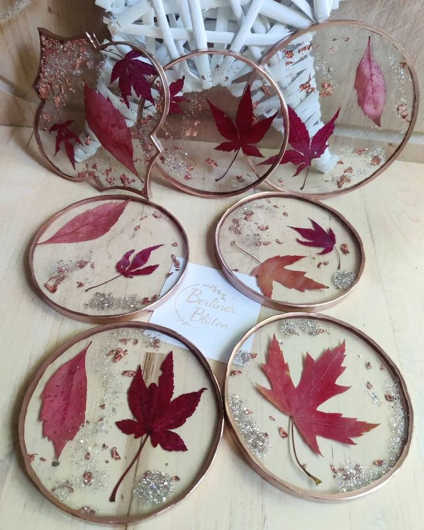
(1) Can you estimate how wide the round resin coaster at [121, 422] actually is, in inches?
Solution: That'd be about 3.8 inches.
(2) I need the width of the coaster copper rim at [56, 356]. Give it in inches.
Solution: The coaster copper rim at [56, 356]: about 3.9 inches.
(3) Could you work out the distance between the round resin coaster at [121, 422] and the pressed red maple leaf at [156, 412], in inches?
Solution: approx 0.7 inches
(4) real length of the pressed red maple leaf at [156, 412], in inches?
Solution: Maybe 2.9 inches.
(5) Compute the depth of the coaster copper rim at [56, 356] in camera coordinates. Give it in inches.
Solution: Approximately 12.1 inches.
